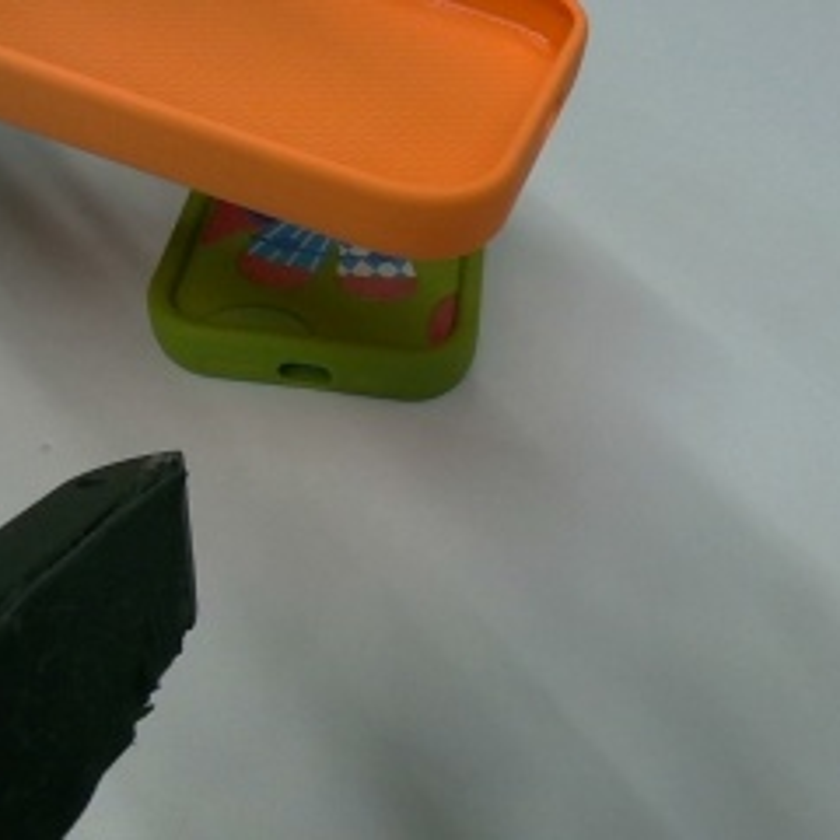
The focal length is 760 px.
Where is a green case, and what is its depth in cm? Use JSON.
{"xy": [323, 327], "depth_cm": 17.2}
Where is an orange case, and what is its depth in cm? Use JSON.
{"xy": [355, 113], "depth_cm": 12.8}
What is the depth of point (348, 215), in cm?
10.4
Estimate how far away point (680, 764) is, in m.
0.139
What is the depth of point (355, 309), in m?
0.176
